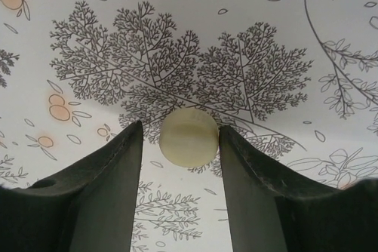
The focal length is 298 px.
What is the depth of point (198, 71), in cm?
13.8
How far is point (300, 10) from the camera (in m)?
0.120
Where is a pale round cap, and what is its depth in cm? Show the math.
Pixel: (190, 136)
Edge pixels: (188, 108), (188, 167)
Size in pixels = 167 - 108 = 59 px
Real size ≈ 3.0 cm
Distance = focal length · real size / size in pixels = 298 · 3.0 / 59 = 15.2 cm
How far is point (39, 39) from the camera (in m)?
0.136
